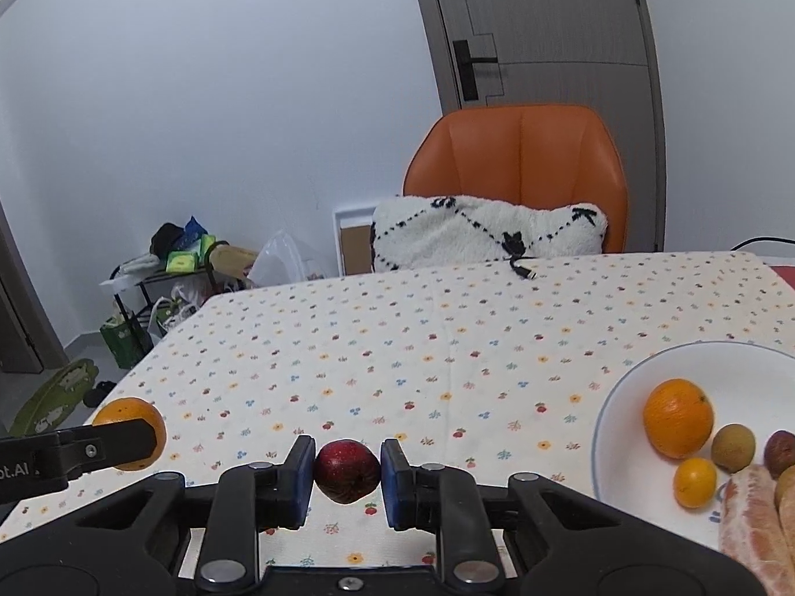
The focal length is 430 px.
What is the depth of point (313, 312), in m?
0.45
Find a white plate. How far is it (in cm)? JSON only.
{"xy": [628, 390], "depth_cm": 19.9}
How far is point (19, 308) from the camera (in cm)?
212.9
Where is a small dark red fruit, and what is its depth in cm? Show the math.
Position in the image: (346, 471)
Endpoints: (330, 443), (362, 498)
Span in pixels = √((362 − 330)² + (498 − 443)²) = 64 px
True span ≈ 1.9 cm
Depth = focal length × true span ÷ span in pixels = 430 × 1.9 ÷ 64 = 12.8 cm
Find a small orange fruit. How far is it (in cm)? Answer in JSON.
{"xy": [695, 482], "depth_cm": 14.6}
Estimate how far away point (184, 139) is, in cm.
165.5
